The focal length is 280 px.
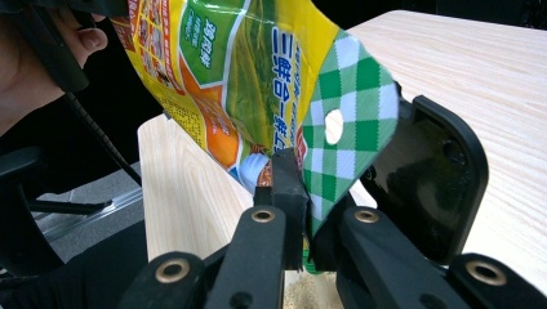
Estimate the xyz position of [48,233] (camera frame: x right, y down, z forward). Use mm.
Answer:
(-1058, 375, 1309)

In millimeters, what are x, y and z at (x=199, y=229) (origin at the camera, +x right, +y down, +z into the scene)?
(-77, 79, 292)

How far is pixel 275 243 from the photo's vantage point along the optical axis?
6.2 centimetres

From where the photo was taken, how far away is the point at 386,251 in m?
0.061

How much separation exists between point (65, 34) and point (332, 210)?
266mm

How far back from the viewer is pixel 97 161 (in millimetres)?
1367

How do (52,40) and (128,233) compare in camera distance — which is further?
(128,233)

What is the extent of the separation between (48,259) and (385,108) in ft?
1.975

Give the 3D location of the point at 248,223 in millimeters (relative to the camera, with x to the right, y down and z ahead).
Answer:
(-6, 17, 69)

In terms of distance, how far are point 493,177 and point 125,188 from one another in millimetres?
1497

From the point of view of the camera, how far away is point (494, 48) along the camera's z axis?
399 mm

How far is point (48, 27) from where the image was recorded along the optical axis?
21.1cm

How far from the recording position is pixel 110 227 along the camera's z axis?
1.230 metres

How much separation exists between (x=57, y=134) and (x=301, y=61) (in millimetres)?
1505

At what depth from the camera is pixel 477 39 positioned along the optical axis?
1.405 ft

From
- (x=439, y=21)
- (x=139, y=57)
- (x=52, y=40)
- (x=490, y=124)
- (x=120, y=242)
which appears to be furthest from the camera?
(x=439, y=21)

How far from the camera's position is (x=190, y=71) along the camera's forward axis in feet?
0.487

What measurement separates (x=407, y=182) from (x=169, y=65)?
134 mm

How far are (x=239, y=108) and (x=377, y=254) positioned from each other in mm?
103

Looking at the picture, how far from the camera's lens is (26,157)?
0.410 meters

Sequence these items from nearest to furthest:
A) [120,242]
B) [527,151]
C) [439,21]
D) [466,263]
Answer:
1. [466,263]
2. [527,151]
3. [120,242]
4. [439,21]

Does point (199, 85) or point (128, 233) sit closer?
point (199, 85)

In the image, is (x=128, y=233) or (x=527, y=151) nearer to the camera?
(x=527, y=151)
